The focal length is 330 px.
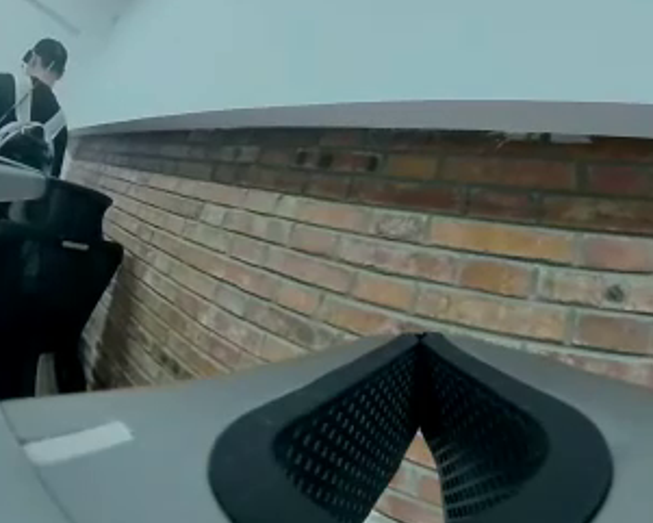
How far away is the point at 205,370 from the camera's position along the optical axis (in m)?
0.816

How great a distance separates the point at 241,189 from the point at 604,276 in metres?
0.797

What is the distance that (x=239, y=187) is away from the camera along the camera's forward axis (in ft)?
2.772

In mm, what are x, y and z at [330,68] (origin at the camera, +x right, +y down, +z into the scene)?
(-8, -342, 529)

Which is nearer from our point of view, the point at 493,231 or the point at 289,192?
the point at 493,231

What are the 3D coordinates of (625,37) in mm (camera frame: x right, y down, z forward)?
(373, -277, 233)

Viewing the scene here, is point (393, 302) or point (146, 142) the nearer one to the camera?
point (393, 302)

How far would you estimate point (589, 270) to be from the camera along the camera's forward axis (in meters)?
0.372

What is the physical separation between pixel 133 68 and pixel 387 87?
1367 millimetres

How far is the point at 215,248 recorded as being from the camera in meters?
0.858

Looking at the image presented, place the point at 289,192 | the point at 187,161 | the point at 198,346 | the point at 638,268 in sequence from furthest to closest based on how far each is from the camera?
the point at 187,161, the point at 198,346, the point at 289,192, the point at 638,268

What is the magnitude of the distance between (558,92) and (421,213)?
30.0 cm

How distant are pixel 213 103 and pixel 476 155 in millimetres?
622

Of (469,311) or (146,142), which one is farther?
(146,142)

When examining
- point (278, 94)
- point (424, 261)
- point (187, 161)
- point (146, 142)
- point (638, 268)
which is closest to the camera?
point (638, 268)

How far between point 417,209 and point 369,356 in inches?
18.85

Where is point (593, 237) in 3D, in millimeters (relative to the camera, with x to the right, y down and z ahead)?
(377, -16, 368)

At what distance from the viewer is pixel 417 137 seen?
561mm

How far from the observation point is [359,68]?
1.605 feet

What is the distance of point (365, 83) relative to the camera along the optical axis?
0.476 m

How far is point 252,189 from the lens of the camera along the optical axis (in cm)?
81.1

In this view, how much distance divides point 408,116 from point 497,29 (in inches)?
7.77

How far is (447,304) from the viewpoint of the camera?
19.52 inches
